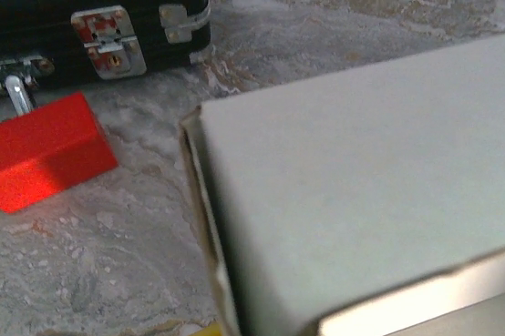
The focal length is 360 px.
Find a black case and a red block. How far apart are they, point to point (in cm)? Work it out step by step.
Black case: pixel (33, 32), depth ~ 16.9 cm
Red block: pixel (20, 161), depth ~ 15.8 cm
Offset across the image ~ 6.3 cm
Depth offset = 16.9 - 15.8 = 1.1 cm
Distance = sqrt(offset across the image**2 + depth offset**2) = sqrt(6.3**2 + 1.1**2) = 6.4 cm
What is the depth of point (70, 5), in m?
0.162
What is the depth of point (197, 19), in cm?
18.3
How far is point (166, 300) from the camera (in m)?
0.161
